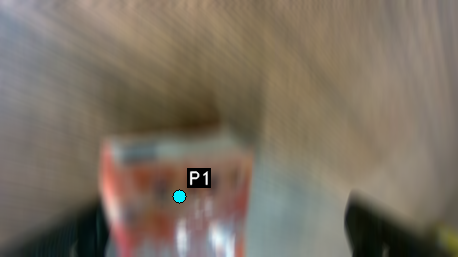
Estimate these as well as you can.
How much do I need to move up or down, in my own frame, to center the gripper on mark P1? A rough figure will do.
0.02 meters up
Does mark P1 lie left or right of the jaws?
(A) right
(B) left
(B) left
